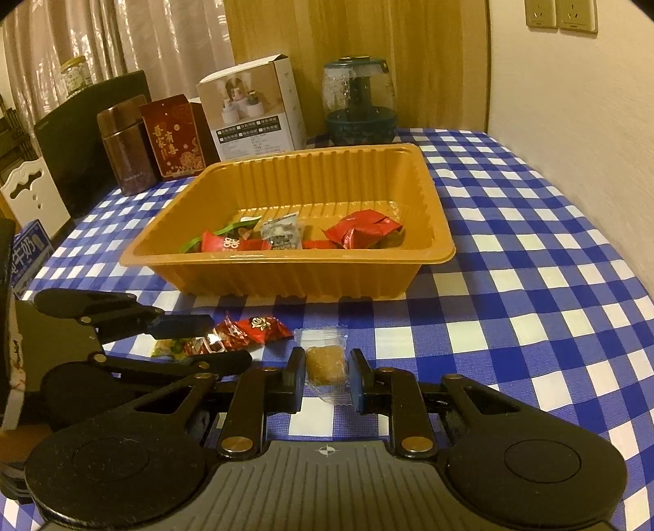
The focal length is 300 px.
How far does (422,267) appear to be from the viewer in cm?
26.3

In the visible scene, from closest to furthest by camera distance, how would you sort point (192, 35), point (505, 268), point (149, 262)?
point (149, 262) → point (505, 268) → point (192, 35)

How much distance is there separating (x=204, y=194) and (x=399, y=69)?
0.43 m

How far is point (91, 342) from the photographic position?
0.422 feet

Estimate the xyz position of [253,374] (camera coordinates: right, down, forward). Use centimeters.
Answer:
(-2.3, 3.3, 8.8)

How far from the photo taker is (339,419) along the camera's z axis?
17.0cm

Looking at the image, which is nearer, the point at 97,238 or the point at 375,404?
the point at 375,404

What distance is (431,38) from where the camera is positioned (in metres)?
0.44

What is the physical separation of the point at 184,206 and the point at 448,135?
0.50 m

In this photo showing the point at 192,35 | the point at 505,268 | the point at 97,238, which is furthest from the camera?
the point at 192,35

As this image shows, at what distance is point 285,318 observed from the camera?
240mm

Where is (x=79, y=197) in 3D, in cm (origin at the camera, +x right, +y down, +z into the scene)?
(-80.2, -23.5, 74.1)

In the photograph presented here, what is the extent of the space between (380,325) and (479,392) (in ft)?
0.49

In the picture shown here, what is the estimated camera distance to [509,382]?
168mm

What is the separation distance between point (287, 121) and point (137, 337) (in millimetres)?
369

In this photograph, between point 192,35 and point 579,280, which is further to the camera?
point 192,35

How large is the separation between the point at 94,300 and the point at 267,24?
54.3 cm

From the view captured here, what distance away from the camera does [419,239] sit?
0.24m

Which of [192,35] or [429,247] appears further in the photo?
[192,35]

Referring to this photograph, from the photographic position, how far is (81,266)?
35.3 cm

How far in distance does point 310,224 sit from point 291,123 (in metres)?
0.22

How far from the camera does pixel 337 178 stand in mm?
356

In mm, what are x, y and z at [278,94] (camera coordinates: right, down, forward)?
(-72, -258, 408)
